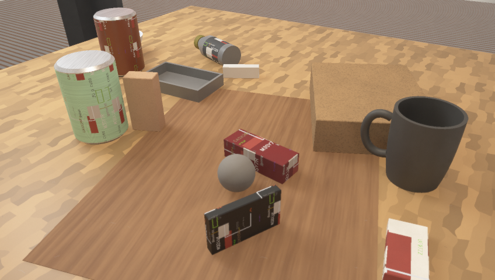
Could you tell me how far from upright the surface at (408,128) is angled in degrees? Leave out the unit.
0

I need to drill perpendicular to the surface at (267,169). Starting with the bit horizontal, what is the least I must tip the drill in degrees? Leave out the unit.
0

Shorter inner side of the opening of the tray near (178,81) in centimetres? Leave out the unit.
6.8

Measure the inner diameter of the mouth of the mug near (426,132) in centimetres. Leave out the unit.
6.5

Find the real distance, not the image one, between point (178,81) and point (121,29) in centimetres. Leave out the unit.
13.3

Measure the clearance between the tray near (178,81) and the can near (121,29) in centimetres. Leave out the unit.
4.2

